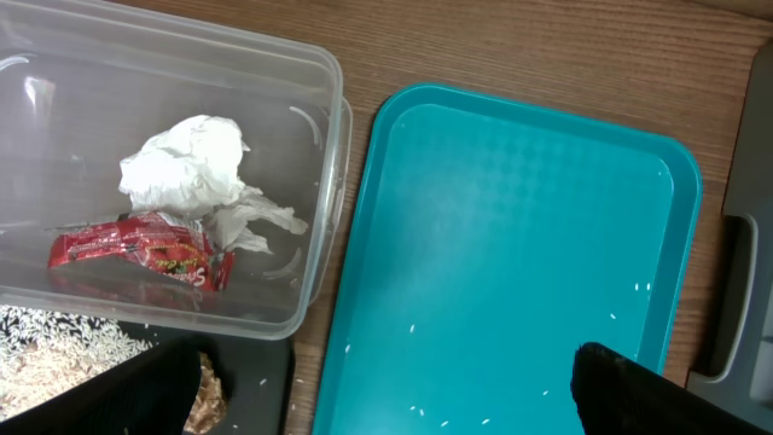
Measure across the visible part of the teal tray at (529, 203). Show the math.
True size ~ 30.4 cm
Edge pixels: (346, 253), (671, 322)
Size in pixels = sqrt((671 - 346)**2 + (322 - 253)**2) = 332 px
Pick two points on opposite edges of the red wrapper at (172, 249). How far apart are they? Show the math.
True size ~ 12.2 cm
Edge pixels: (67, 234), (232, 258)
Size in pixels = sqrt((232 - 67)**2 + (258 - 234)**2) = 167 px
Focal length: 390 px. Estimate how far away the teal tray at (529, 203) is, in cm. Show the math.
Depth = focal length * true size / size in pixels = 390 * 30.4 / 332 = 35.7 cm
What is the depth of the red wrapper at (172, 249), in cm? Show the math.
Depth = focal length * true size / size in pixels = 390 * 12.2 / 167 = 28.5 cm
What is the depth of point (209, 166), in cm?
29.9
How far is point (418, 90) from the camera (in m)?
0.337
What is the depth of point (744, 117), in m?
0.367
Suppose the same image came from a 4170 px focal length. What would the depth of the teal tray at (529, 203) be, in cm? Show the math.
Depth = focal length * true size / size in pixels = 4170 * 30.4 / 332 = 381.8 cm
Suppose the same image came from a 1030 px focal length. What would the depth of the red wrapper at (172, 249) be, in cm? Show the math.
Depth = focal length * true size / size in pixels = 1030 * 12.2 / 167 = 75.2 cm
